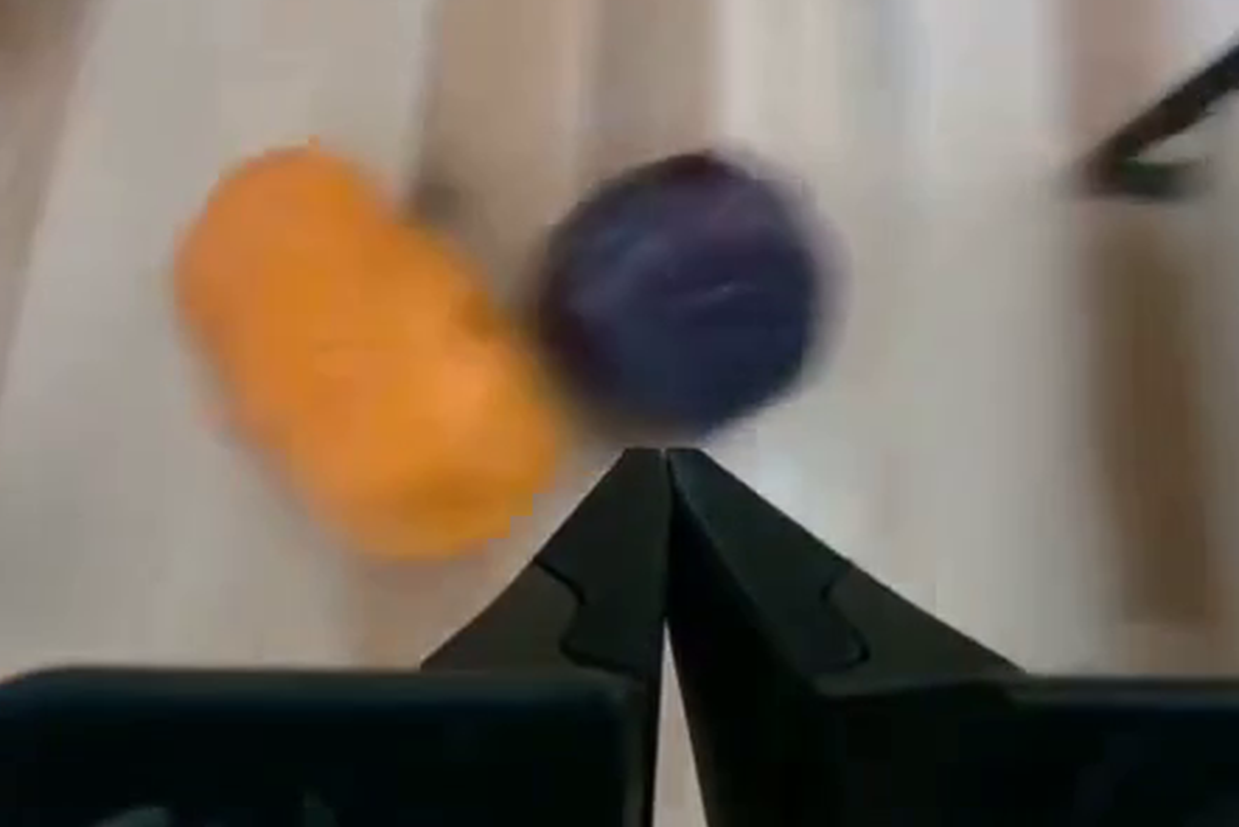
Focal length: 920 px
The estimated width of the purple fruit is 0.055 m.
